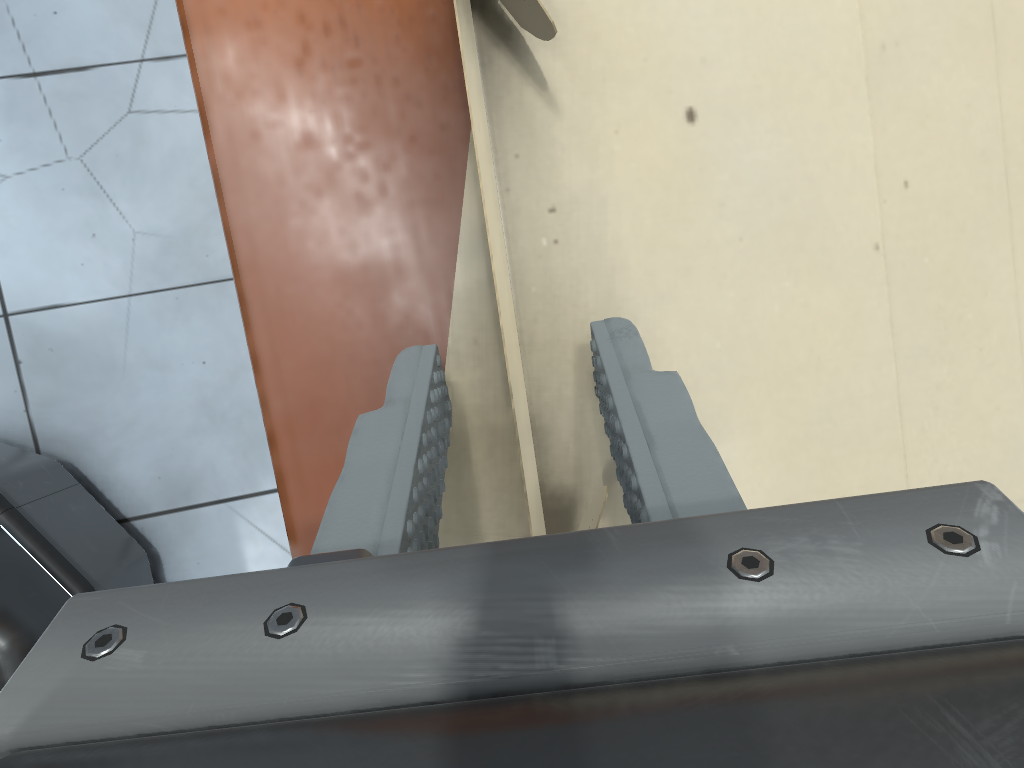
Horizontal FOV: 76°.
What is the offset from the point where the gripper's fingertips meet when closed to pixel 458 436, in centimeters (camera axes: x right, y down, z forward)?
(-1.7, 1.9, 2.5)

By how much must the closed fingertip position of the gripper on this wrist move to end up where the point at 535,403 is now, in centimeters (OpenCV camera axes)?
(0.5, 1.0, 2.7)

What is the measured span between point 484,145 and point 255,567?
729 millimetres

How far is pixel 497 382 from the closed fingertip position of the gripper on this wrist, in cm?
2.7

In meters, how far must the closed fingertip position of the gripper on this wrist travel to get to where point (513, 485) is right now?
0.044

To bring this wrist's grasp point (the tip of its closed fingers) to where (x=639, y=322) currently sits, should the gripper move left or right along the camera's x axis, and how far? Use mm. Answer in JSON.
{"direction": "right", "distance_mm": 36}

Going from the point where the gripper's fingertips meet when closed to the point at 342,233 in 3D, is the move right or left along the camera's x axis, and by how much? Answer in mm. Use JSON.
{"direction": "left", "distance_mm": 49}

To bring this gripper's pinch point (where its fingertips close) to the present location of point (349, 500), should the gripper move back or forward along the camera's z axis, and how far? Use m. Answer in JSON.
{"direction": "back", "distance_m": 0.055}

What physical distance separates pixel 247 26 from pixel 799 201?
0.165 metres

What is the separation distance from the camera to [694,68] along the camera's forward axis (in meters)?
0.191

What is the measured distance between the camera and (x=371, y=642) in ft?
0.221

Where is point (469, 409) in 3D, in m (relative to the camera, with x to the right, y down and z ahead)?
(-0.012, 0.007, 0.189)

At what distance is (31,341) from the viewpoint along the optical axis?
726mm

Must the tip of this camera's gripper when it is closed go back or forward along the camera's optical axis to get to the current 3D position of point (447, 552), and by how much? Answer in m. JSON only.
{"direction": "back", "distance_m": 0.087}

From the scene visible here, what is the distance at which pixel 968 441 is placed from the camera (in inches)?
8.24

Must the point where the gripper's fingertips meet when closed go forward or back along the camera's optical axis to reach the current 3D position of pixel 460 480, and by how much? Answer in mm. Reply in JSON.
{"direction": "forward", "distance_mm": 26}

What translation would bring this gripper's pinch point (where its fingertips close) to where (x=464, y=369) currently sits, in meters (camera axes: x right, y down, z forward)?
(-0.015, 0.000, 0.024)

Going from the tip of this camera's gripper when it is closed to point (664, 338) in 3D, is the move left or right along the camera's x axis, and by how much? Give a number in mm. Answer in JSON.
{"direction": "right", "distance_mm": 44}

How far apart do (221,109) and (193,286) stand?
25.01 inches

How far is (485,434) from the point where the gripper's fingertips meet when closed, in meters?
0.034
